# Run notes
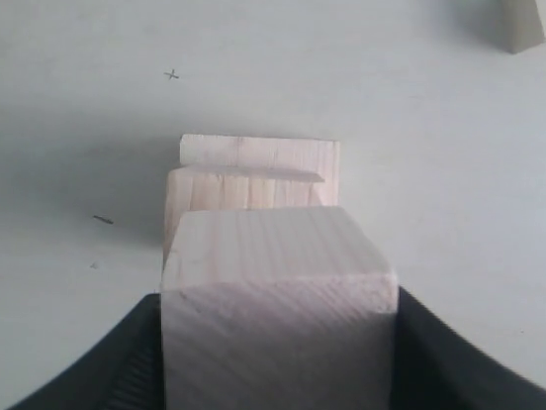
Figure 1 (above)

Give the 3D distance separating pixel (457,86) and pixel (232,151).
about 16.0 centimeters
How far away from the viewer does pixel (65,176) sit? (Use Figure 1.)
about 32.3 centimeters
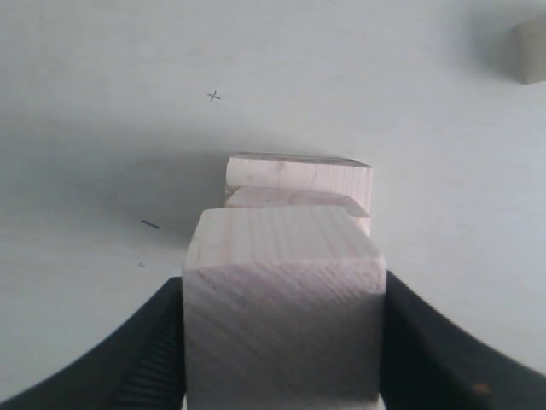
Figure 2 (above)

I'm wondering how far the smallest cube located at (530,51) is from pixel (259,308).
about 27.0 centimeters
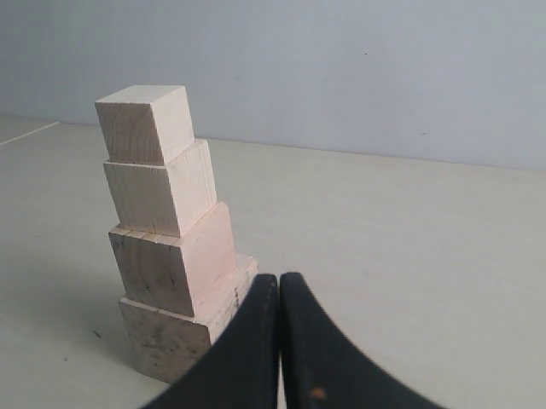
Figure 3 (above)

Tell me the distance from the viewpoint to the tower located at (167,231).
about 27.4 centimeters
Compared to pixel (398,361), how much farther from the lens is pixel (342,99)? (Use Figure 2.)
about 20.5 centimeters
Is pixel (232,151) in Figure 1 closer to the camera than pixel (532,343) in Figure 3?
yes
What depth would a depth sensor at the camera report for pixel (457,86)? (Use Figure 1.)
about 30.9 centimeters
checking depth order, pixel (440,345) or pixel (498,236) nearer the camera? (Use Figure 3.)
pixel (440,345)
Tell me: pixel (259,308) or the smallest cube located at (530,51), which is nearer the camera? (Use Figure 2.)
pixel (259,308)
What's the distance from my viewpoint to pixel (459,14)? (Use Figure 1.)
about 30.4 centimeters
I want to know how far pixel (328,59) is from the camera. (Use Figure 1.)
about 30.9 centimeters
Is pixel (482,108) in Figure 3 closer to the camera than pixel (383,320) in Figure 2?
no
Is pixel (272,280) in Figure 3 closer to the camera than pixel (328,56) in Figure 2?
yes
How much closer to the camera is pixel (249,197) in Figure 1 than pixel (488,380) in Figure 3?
13.8 centimeters
